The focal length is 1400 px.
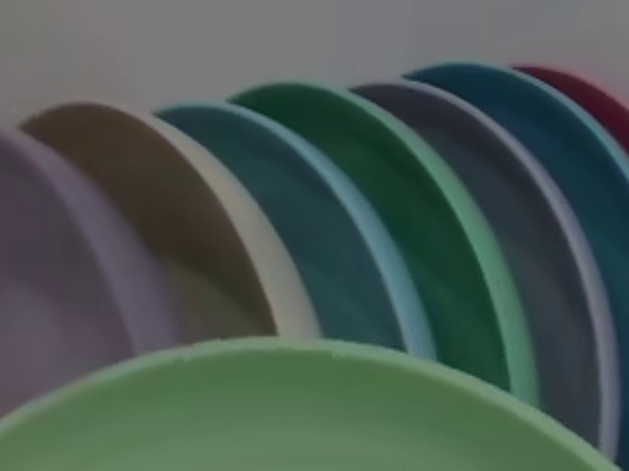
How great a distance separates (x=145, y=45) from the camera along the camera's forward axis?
712mm

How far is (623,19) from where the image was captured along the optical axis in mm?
465

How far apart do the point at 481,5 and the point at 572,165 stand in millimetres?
103

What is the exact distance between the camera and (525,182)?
0.424 meters

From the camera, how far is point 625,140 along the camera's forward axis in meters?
0.457

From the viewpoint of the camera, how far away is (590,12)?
0.477m

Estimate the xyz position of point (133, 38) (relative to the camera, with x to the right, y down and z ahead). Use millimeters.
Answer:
(-89, -98, 719)

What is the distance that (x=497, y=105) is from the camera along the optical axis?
465mm

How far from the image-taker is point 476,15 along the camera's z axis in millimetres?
527

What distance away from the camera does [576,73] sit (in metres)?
0.482

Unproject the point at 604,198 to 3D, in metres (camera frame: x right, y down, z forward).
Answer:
(0.091, -0.012, 0.436)

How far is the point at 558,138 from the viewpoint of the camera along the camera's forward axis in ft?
1.471

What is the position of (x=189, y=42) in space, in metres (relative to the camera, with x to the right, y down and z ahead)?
(-0.059, -0.092, 0.684)
